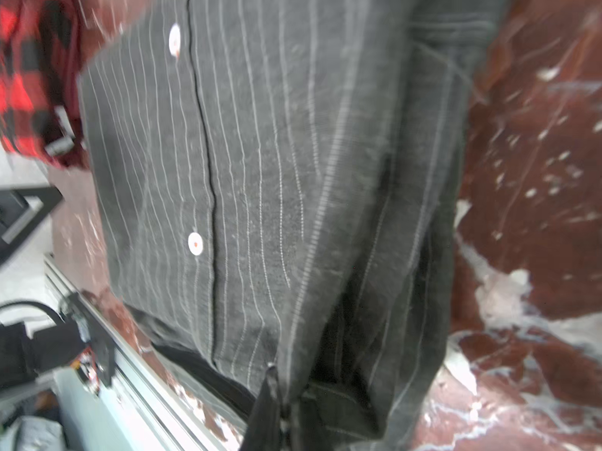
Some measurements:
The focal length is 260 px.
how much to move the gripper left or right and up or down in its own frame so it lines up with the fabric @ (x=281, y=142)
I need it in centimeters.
right: 0.2 centimeters, then up: 7.0 centimeters
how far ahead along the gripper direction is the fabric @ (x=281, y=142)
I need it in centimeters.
about 4.9 centimeters
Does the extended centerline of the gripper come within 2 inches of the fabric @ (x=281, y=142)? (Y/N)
N
